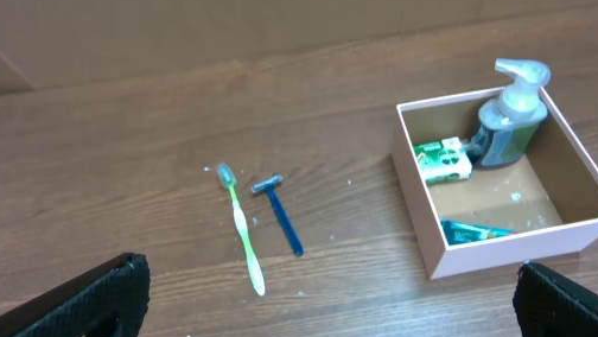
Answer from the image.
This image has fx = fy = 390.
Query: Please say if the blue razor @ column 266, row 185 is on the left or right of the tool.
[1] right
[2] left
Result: 2
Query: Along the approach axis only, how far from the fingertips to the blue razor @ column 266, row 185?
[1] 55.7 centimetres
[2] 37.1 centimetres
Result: 2
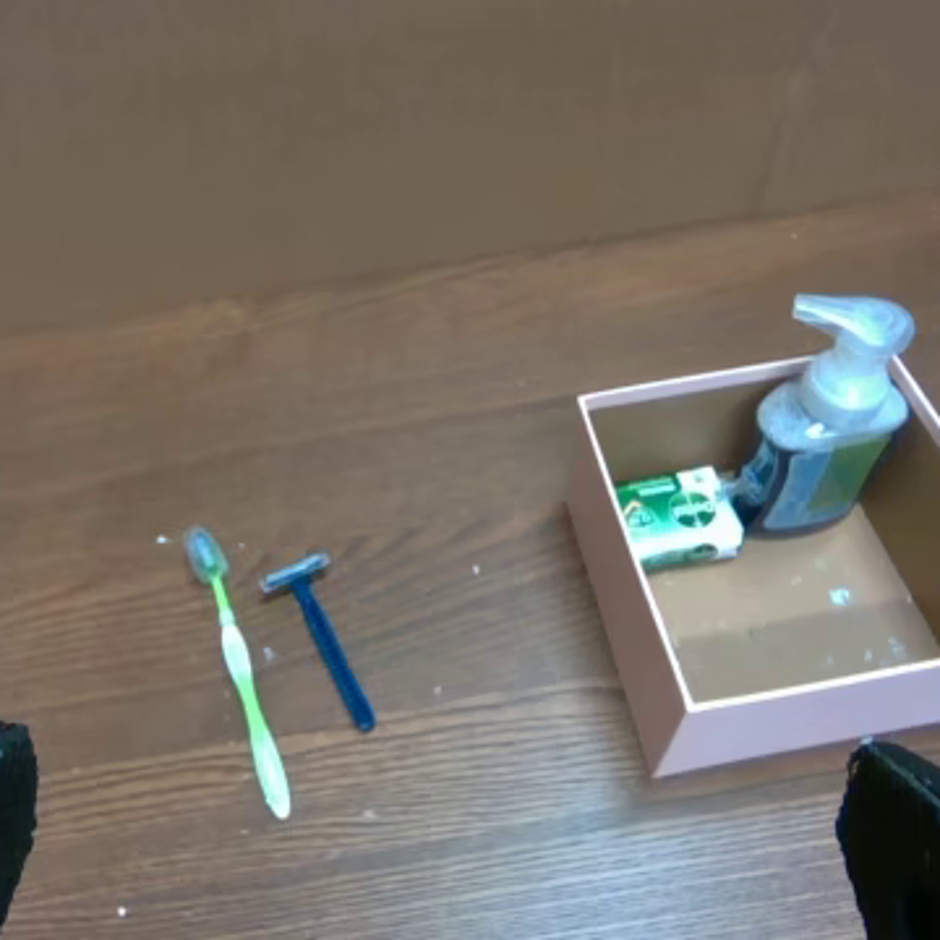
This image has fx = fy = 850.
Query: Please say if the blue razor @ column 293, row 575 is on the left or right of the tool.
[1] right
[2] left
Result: 2
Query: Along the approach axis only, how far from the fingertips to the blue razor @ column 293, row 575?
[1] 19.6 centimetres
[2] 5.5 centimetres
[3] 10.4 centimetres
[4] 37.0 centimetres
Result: 4
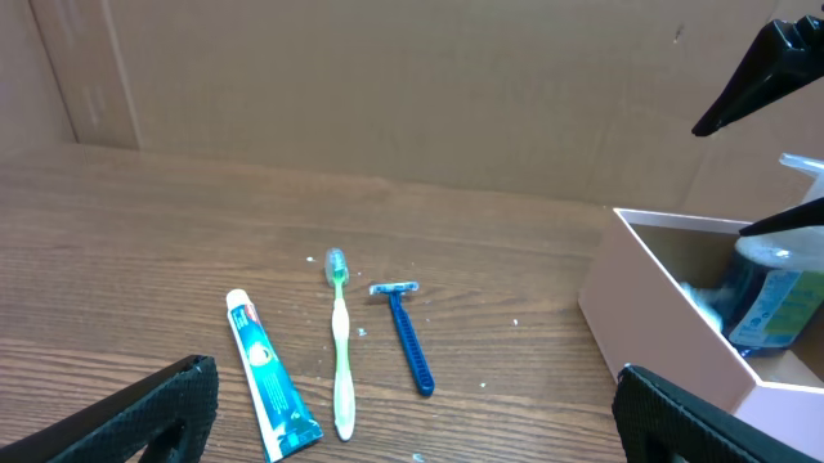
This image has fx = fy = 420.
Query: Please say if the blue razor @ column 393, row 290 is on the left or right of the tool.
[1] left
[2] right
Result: 1
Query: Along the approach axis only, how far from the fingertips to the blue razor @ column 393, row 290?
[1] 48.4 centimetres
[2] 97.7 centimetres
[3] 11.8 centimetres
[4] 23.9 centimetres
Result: 4
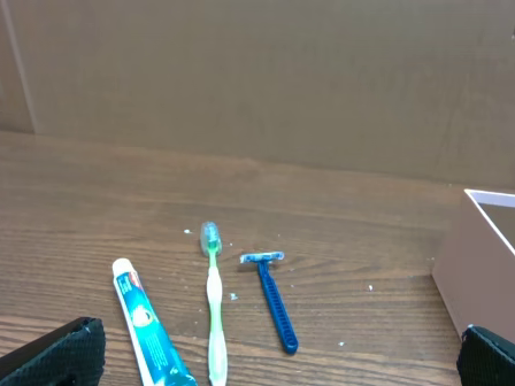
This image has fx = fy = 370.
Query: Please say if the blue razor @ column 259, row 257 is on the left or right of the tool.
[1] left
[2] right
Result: 1
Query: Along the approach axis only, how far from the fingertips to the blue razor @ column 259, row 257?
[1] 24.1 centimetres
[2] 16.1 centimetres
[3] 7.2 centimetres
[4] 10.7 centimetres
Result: 1
